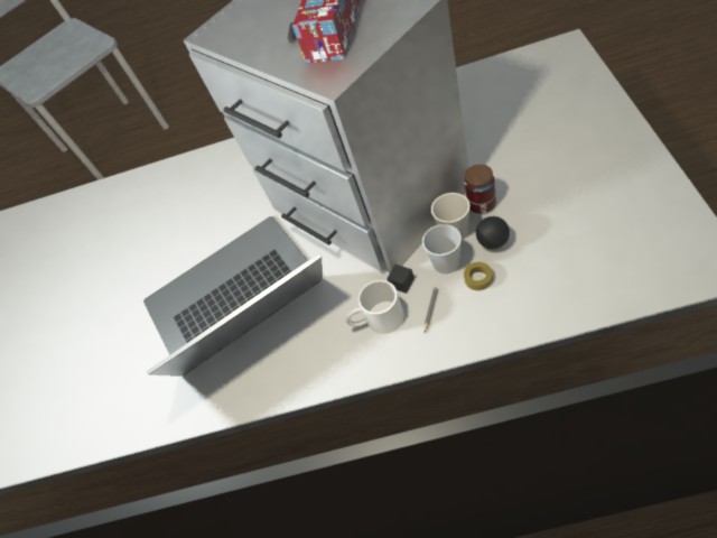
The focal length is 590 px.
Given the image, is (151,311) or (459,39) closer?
(151,311)

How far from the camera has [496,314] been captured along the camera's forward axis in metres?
1.101

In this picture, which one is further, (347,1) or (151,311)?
(151,311)

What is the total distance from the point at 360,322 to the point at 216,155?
0.703 metres

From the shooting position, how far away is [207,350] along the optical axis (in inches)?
44.10

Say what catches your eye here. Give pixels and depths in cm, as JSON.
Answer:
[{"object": "jar", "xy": [480, 188], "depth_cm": 117.9}, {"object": "mug", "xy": [378, 302], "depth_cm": 116.8}, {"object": "cup", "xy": [440, 244], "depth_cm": 118.6}, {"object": "laptop", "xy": [226, 293], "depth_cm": 127.1}]

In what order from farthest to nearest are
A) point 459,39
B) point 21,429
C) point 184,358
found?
point 459,39 → point 21,429 → point 184,358

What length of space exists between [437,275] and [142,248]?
2.399 ft

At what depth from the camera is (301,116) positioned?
0.922 meters

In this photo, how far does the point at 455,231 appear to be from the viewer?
1138mm

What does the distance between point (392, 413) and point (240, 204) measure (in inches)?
29.06

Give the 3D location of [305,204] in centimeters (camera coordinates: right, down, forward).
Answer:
(-11.0, -13.3, 121.3)

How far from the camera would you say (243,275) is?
1288 millimetres

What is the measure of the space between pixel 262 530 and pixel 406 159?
2.295ft

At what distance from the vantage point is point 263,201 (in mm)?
1423

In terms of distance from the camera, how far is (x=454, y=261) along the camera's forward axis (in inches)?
45.04

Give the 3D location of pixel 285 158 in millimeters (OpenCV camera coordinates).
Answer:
(-137, -207, 1101)

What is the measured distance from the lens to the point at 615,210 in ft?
3.832
